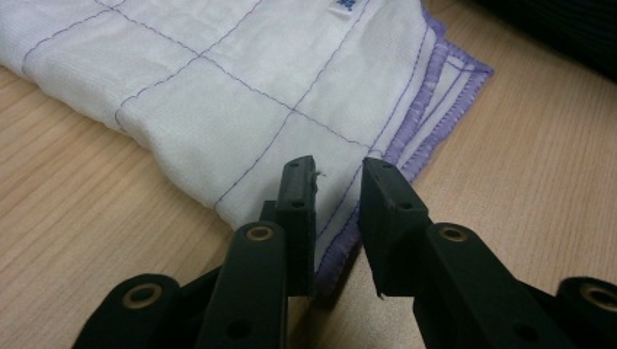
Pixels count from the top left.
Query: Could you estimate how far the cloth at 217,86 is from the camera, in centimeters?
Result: 11.6 cm
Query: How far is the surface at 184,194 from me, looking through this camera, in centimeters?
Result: 10.8 cm
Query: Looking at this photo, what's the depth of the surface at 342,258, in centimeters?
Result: 9.5 cm
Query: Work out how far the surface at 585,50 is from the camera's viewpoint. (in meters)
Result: 0.164 m
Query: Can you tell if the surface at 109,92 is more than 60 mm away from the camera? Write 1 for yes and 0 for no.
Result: 1
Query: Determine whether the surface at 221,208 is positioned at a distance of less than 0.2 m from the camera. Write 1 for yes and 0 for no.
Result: 1
